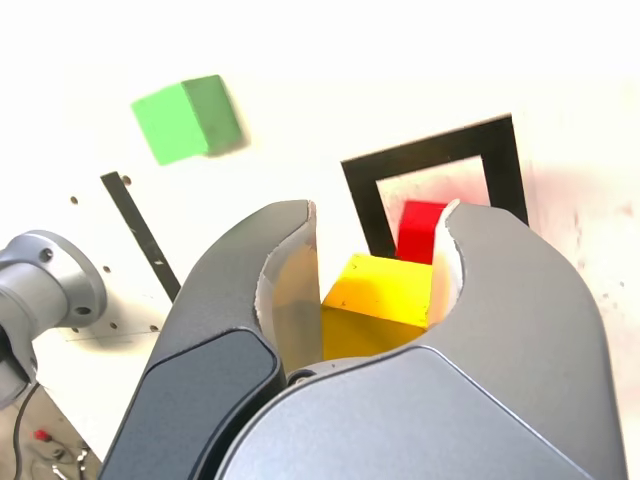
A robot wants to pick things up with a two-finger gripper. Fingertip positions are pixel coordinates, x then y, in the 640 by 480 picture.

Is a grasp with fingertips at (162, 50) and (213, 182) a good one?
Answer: Yes

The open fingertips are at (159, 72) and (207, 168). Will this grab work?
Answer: Yes

